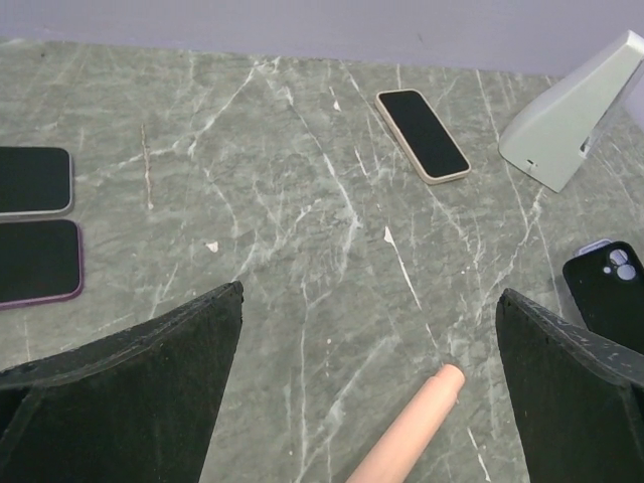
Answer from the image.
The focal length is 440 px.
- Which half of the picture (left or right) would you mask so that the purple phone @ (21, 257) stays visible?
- Right
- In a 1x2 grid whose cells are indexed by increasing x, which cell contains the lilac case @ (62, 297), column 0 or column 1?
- Column 0
